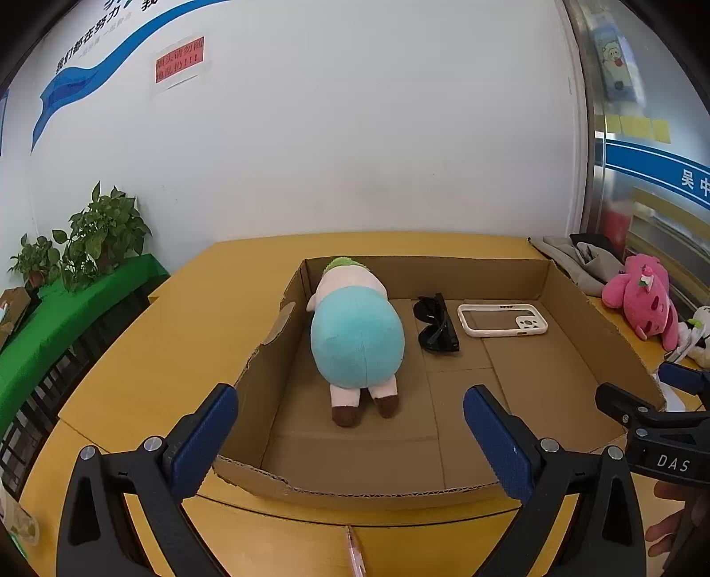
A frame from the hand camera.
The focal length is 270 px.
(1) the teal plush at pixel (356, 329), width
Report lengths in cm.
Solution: I'd say 8.5 centimeters.
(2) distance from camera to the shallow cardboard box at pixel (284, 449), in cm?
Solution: The depth is 22.8 centimeters.
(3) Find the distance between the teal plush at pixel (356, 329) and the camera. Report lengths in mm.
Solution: Looks like 233 millimeters.
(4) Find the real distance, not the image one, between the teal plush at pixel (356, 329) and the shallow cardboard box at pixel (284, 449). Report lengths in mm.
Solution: About 134 millimeters apart.
